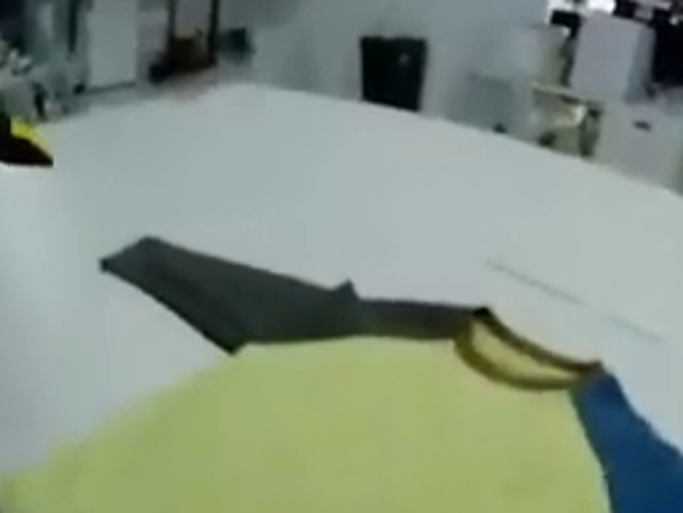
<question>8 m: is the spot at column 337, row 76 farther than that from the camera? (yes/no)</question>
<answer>no</answer>
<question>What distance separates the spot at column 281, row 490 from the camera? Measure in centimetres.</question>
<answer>34.3 cm</answer>
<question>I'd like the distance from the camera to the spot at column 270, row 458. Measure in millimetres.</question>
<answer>371 mm</answer>
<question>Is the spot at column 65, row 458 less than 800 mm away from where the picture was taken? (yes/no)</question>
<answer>yes</answer>
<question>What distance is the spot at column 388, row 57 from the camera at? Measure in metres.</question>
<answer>2.807 m</answer>
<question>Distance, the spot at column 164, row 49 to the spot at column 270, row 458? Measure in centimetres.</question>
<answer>666.2 cm</answer>
